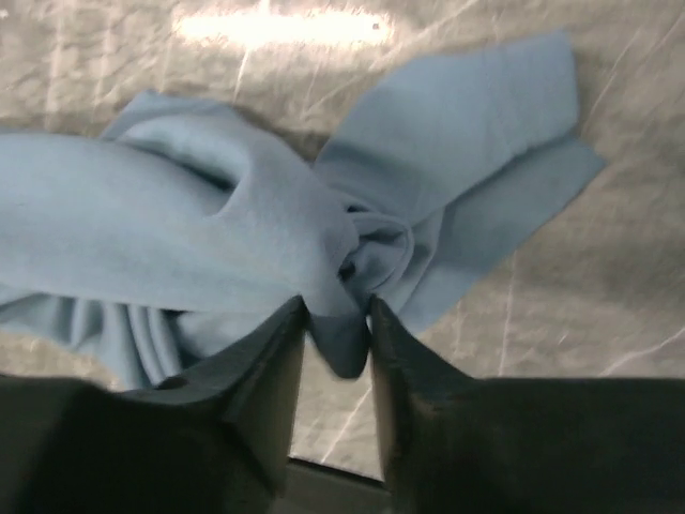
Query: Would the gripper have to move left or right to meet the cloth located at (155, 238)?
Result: That's left.
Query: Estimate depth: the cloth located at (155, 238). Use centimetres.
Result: 15.6cm.
